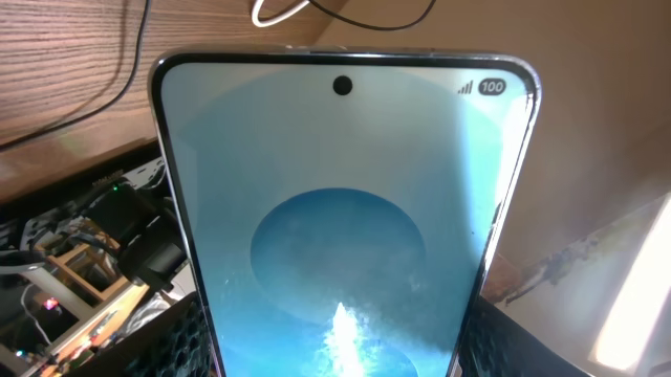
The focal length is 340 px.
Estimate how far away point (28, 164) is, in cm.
32.2
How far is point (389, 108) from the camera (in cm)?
6.3
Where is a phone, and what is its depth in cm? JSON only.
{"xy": [343, 152], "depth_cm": 6.7}
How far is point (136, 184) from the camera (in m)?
0.48
